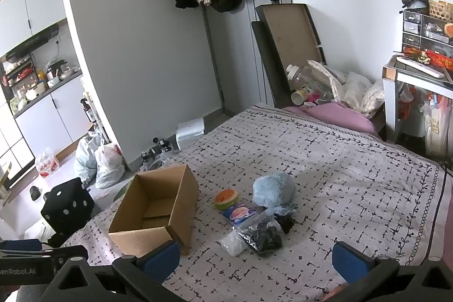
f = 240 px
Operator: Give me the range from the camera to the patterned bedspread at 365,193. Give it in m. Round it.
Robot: 0.49
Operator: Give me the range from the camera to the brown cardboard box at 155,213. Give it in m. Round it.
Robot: 0.56
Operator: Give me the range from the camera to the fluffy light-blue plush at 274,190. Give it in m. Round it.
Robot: 0.46
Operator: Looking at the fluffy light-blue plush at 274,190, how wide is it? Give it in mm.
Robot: 88
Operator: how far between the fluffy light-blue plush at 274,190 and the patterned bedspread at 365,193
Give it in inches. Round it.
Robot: 8
